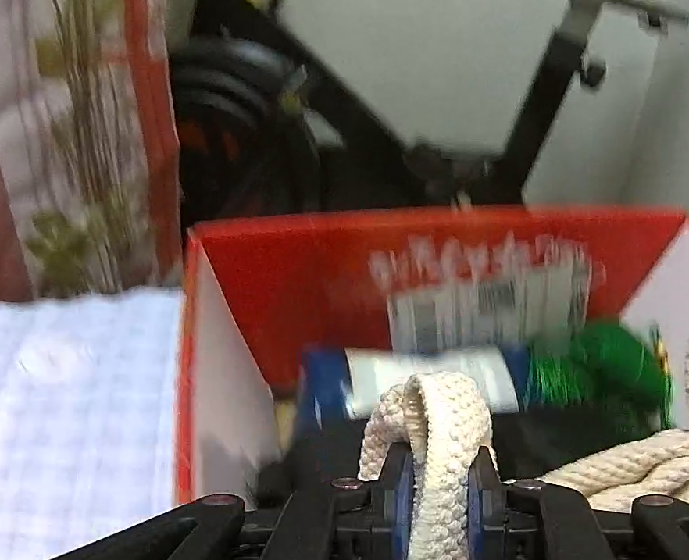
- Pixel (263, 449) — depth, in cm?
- That's 28.5 cm.
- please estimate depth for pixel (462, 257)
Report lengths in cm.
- The camera is 32.3 cm from pixel (462, 257).
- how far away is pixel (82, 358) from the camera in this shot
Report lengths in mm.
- Somewhere near 401 mm.
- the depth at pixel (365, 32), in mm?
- Around 1141 mm.
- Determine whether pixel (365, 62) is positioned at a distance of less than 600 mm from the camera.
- no
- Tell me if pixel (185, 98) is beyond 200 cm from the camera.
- no
